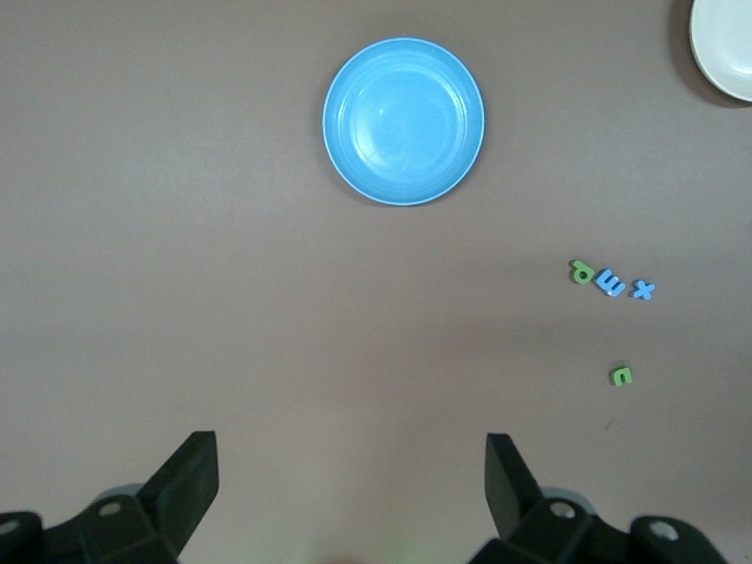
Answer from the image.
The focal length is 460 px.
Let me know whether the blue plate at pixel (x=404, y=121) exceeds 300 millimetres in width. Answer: No
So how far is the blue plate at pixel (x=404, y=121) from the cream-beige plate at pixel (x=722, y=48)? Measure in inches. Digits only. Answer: 16
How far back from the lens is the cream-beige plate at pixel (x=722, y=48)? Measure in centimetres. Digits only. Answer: 55
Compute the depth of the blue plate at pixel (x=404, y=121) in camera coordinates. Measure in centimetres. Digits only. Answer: 58
